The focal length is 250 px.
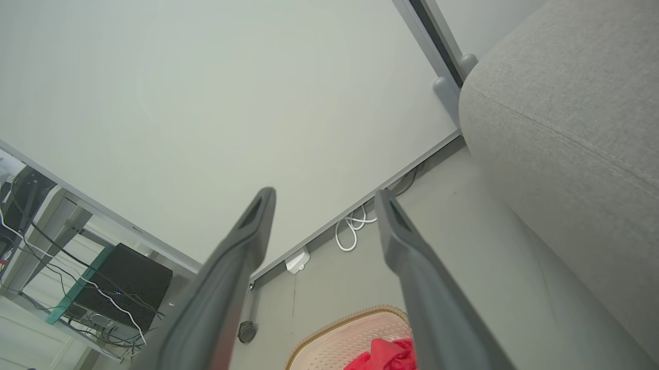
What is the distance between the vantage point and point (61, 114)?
59.0 cm

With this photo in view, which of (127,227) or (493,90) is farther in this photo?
(127,227)

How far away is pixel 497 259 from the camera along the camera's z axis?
497 mm

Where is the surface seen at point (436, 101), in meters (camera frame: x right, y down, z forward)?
(0.285, -0.216, 0.656)

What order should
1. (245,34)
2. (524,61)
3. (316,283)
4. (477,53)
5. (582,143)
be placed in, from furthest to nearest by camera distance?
(316,283) > (477,53) > (245,34) > (524,61) > (582,143)

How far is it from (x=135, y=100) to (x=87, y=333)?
1732 millimetres

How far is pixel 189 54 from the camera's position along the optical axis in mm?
551

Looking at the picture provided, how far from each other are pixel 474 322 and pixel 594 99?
0.26 m

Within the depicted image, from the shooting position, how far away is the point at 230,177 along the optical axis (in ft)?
2.37

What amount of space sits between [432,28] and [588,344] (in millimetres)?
651

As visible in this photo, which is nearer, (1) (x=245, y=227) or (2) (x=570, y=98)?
(1) (x=245, y=227)

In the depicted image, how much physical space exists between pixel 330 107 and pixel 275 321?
27.67 inches

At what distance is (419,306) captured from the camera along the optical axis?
0.211 feet

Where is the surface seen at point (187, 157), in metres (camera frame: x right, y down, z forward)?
(-0.381, -0.071, 0.679)

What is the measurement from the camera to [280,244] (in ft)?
2.88

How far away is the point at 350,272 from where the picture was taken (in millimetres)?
746

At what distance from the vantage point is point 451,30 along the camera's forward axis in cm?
57.4

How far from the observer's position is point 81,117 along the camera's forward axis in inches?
23.58

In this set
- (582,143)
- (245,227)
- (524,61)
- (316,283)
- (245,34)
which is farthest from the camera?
(316,283)

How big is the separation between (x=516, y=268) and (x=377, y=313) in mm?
279

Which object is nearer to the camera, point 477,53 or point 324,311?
point 477,53

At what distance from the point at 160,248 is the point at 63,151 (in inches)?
15.80

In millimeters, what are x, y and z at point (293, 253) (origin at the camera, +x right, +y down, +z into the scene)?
(-129, 265, 950)
